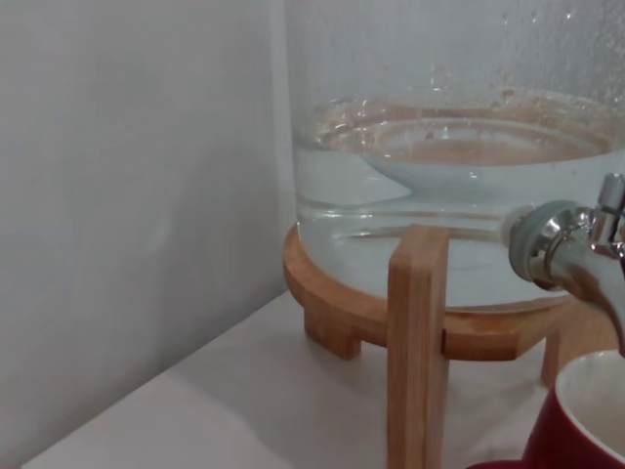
The picture puts point 296,277 at a depth of 25.2 cm.
The camera depth at point 96,207 is 30.8 cm.
Going straight from point 322,332 to point 14,198 covers 18.7 cm.
Judging by eye, point 444,454 is 29.0 cm from the camera.
Measured in 3D, the distance from point 444,454 to point 333,141 is 16.6 cm.
